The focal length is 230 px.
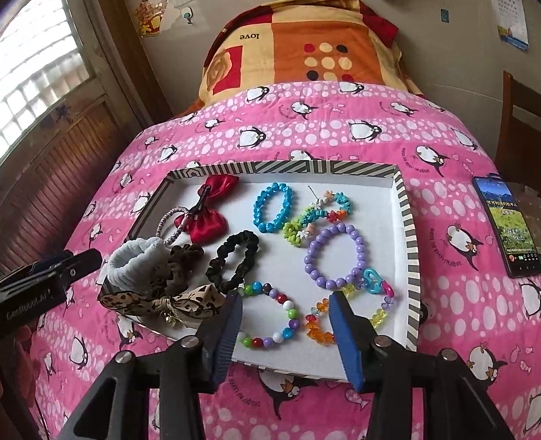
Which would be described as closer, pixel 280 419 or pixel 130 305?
pixel 280 419

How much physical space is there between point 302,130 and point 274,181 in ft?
0.417

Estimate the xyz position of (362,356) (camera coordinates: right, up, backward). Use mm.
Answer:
(30, -44, -62)

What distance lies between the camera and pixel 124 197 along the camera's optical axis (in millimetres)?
407

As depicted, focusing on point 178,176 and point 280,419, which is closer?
point 280,419

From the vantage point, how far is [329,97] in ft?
1.308

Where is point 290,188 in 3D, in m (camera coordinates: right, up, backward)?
(0.025, 0.040, -0.291)

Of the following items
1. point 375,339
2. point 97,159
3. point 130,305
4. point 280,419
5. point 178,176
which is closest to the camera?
point 375,339

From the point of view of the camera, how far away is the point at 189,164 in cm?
40.4

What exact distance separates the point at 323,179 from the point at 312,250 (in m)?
0.104

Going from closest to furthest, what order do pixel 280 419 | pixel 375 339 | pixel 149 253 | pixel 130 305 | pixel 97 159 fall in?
pixel 375 339 < pixel 280 419 < pixel 130 305 < pixel 149 253 < pixel 97 159

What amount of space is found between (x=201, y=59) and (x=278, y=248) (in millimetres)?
763

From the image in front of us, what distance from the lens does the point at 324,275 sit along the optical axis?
0.213m

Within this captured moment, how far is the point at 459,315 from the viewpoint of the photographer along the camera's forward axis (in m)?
0.150

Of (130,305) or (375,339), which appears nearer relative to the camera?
(375,339)

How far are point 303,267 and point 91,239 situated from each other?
1.306 feet

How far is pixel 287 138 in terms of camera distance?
373mm

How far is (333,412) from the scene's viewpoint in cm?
13.2

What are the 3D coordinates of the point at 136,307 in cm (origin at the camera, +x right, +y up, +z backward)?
(-14.2, -8.8, -20.0)

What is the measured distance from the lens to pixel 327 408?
135 millimetres

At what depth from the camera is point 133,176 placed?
0.446 m

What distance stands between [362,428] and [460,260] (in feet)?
0.630

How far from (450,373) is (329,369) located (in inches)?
5.25
